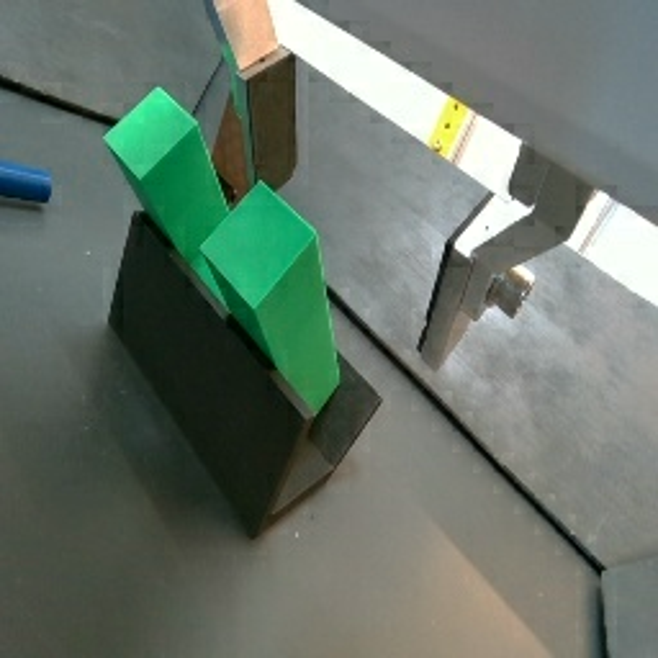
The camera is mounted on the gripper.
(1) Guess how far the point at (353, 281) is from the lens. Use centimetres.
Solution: 41.0 centimetres from the camera.
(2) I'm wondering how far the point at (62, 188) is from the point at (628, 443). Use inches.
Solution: I get 18.0 inches.
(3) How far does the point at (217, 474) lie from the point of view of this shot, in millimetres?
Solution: 171 millimetres.
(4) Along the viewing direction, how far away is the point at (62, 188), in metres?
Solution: I'd estimate 0.284 metres.
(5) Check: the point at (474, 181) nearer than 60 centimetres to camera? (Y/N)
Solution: Y
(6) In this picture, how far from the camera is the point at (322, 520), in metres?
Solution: 0.189 metres.
